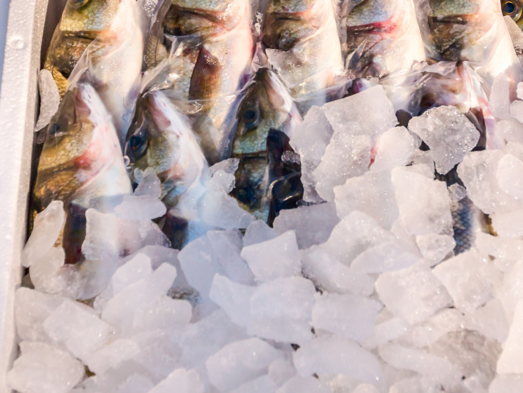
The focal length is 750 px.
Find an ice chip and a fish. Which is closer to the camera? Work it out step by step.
Ice chip: at (43, 372), depth ≈ 40.7 cm
Fish: at (206, 39), depth ≈ 51.7 cm
Depths: 40.7 < 51.7
Closer: ice chip
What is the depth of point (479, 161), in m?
0.454
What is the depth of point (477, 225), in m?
0.453
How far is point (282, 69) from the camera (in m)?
0.514
